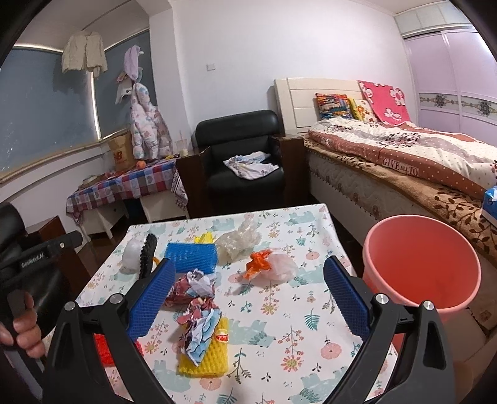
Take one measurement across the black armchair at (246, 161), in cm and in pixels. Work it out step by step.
Physical size ≈ 89.5 cm
Opposite edges: (178, 171), (304, 154)
Size in the image = √((304 − 178)² + (171 − 154)²) = 127 px
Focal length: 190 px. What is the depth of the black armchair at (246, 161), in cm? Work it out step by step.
Depth = focal length × physical size / size in the image = 190 × 89.5 / 127 = 133.9 cm
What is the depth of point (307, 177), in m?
1.35
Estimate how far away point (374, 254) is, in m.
0.27
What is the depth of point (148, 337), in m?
0.18
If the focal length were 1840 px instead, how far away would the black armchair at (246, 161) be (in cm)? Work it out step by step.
Depth = focal length × physical size / size in the image = 1840 × 89.5 / 127 = 1296.7 cm
